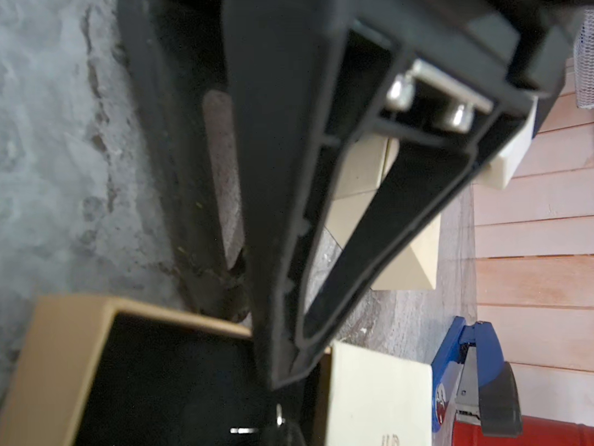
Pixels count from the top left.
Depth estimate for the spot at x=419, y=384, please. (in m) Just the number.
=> 0.151
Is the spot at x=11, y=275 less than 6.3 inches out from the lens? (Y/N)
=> Y
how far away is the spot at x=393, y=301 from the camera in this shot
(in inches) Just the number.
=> 9.7
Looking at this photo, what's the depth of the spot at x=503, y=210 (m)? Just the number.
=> 0.574
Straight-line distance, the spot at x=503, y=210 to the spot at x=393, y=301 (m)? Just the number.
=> 0.416
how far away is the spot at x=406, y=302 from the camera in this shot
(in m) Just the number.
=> 0.270
